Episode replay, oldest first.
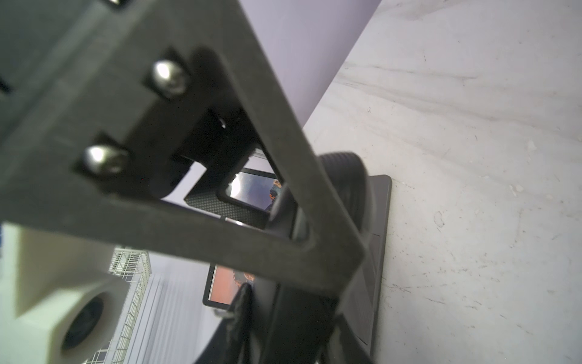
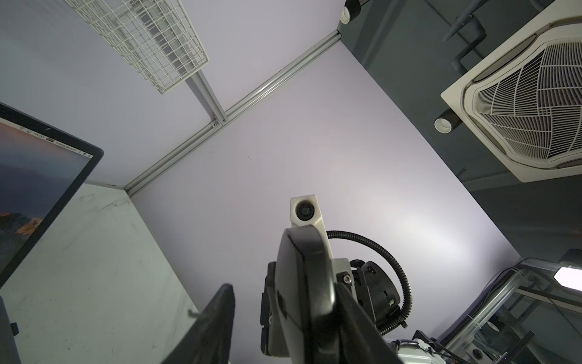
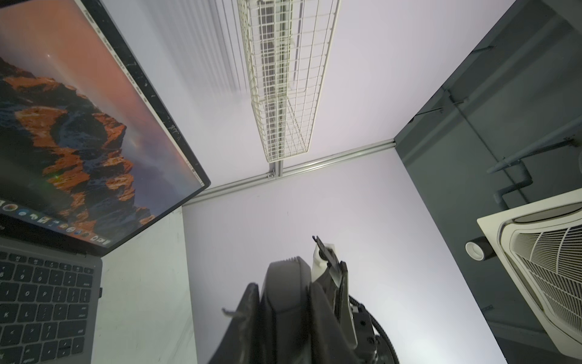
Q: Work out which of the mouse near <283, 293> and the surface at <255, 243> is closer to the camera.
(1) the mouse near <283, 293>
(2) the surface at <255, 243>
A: (1)
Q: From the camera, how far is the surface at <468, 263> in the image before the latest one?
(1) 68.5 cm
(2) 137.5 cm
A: (1)
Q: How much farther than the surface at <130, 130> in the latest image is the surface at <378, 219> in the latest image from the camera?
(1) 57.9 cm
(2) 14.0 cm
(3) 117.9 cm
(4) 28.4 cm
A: (1)
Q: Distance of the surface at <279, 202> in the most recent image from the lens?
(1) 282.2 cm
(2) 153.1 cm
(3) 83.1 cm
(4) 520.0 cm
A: (3)
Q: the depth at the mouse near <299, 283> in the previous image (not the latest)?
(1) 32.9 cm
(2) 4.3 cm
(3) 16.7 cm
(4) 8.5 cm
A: (4)
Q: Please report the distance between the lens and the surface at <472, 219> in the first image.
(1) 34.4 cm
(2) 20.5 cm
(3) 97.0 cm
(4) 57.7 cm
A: (2)
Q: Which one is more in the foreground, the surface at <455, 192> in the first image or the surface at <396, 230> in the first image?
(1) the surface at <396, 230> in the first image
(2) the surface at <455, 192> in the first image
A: (2)
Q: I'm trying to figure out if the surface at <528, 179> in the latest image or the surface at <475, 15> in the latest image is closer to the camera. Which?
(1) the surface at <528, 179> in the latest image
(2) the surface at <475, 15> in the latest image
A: (2)
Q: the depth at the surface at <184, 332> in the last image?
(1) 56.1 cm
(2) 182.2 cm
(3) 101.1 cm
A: (1)
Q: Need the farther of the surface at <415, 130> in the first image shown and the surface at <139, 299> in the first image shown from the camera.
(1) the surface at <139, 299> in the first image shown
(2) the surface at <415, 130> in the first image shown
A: (1)
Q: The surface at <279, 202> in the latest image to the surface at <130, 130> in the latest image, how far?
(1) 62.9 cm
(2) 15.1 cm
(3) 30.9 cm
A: (1)
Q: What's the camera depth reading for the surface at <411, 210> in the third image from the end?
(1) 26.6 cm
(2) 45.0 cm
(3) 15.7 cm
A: (1)
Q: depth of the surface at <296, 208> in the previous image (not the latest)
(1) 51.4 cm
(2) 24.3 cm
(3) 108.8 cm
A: (2)
